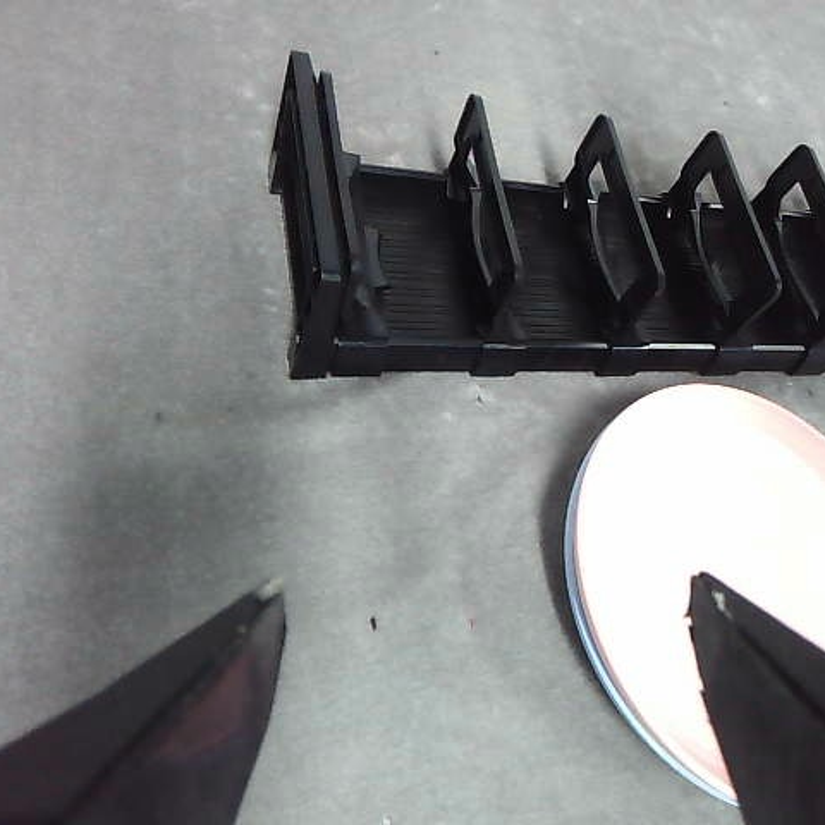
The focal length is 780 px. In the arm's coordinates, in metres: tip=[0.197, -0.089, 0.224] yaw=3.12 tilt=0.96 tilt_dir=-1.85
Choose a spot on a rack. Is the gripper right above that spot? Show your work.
Rack: pixel (470, 270)
Going straight down, the gripper lands at: (303, 777)
Offset right in the image ~ 0.051 m
Offset up in the image ~ 0.236 m
Image right, in the arm's axes = (cos(yaw), sin(yaw)) = (cos(3.12), sin(3.12)) = (-1.000, 0.022)
Image up, in the arm's axes = (-sin(yaw), cos(yaw)) = (-0.022, -1.000)
Move = offset right * image right + offset up * image up = 0.051 * (-1.000, 0.022) + 0.236 * (-0.022, -1.000) = (-0.056, -0.235) m
Goal = tip + move = (0.197, -0.089) + (-0.056, -0.235) = (0.141, -0.324) m
Distance to move = sqrt((-0.056)**2 + (-0.235)**2) = 0.242 m
Lined up (within 0.02 m)? 0.242 >= 0.02, so no
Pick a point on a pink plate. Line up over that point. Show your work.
Pink plate: pixel (710, 480)
Going straight down, the gripper lands at: (303, 777)
Offset right in the image ~ 0.195 m
Offset up in the image ~ 0.150 m
Image right, in the arm's axes = (cos(yaw), sin(yaw)) = (cos(3.12), sin(3.12)) = (-1.000, 0.022)
Image up, in the arm's axes = (-sin(yaw), cos(yaw)) = (-0.022, -1.000)
Move = offset right * image right + offset up * image up = 0.195 * (-1.000, 0.022) + 0.150 * (-0.022, -1.000) = (-0.198, -0.146) m
Goal = tip + move = (0.197, -0.089) + (-0.198, -0.146) = (-0.001, -0.235) m
Distance to move = sqrt((-0.198)**2 + (-0.146)**2) = 0.246 m
Lined up before the move (within 0.02 m)? 0.246 >= 0.02, so no
